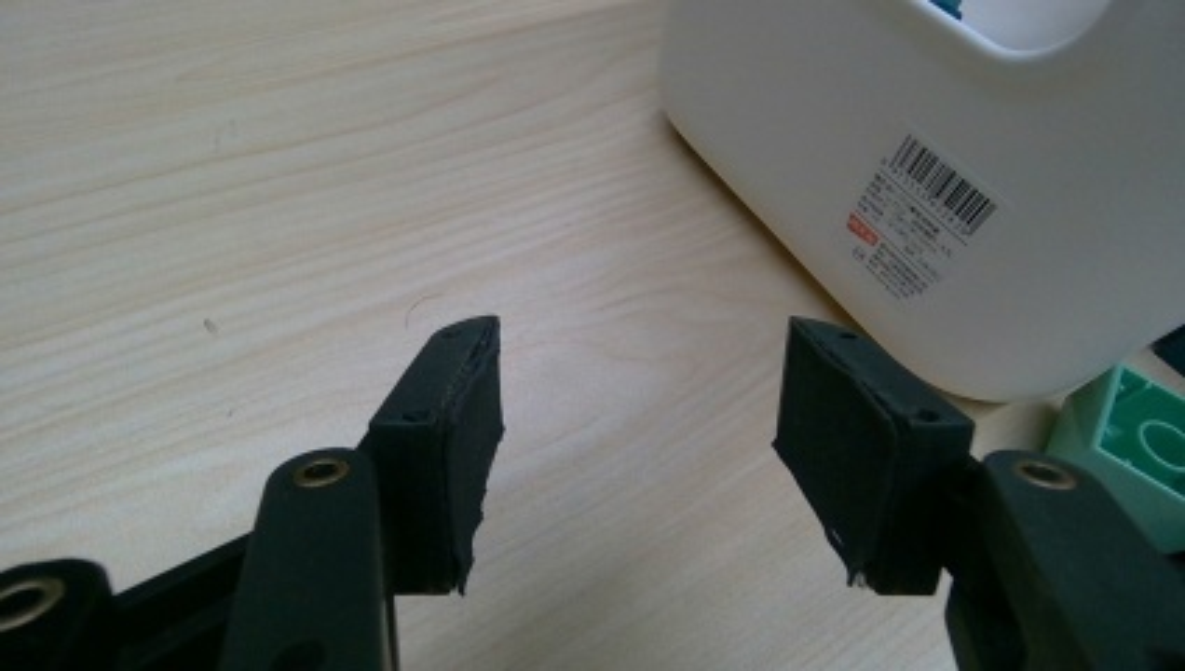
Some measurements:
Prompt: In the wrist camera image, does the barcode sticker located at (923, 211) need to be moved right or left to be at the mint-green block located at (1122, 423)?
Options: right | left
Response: right

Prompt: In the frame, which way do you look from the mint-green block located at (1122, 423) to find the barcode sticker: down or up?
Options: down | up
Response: up

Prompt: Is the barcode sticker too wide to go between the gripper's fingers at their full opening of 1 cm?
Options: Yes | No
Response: Yes

